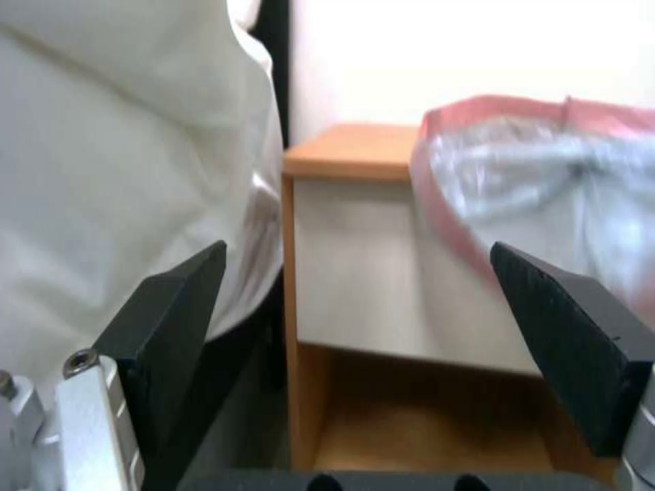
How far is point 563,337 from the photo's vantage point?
0.294ft

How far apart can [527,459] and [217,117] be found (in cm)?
59.0

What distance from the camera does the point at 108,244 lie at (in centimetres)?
15.7

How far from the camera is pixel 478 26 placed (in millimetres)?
553

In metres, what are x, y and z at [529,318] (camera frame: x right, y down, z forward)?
(0.063, 0.017, 0.104)

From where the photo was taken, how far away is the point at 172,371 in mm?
89

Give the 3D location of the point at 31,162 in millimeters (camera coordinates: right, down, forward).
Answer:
(-113, -23, 126)

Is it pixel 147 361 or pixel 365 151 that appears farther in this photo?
pixel 365 151

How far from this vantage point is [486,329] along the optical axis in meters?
0.338

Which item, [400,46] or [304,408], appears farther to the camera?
[400,46]

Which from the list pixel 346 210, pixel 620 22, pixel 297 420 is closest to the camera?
pixel 346 210

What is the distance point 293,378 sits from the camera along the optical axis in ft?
1.336

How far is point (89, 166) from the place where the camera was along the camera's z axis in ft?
0.472

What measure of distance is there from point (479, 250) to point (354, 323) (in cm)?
14.2

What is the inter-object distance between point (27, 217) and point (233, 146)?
10.1 centimetres

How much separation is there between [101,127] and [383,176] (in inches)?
8.59

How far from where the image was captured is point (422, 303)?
0.345 m
